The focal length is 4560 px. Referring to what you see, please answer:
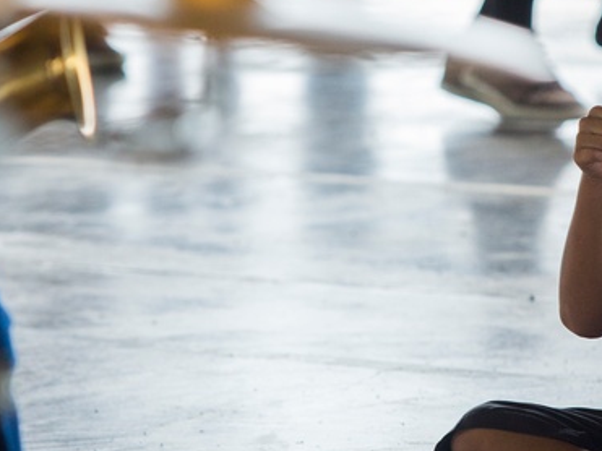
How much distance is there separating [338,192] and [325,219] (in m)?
0.66

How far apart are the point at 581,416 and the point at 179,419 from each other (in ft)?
4.13

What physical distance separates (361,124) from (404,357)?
542 centimetres

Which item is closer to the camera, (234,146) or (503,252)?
(503,252)

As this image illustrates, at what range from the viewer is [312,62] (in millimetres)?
15933

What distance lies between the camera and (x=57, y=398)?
7.36 metres

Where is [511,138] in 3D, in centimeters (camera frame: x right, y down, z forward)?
(58, -24, 1262)

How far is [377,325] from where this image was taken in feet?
27.1

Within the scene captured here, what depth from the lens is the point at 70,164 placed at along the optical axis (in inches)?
474

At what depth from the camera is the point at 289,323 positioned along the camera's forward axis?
8349 millimetres

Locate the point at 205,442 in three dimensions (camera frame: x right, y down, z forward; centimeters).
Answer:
(-14, 32, 678)

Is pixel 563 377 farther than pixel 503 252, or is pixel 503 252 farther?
pixel 503 252

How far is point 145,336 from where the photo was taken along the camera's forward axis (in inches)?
322

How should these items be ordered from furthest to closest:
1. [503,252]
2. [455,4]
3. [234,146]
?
[455,4], [234,146], [503,252]

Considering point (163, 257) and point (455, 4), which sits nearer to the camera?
point (163, 257)

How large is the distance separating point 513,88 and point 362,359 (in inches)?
192

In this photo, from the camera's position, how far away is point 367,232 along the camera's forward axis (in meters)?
10.0

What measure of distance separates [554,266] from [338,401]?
6.89ft

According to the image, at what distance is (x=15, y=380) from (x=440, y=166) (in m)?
4.32

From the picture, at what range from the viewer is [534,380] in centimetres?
742

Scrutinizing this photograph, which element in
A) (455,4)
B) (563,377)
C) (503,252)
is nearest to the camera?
(563,377)

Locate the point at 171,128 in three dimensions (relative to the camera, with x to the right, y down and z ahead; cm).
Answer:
(-9, -7, 320)

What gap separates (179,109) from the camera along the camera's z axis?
134 inches
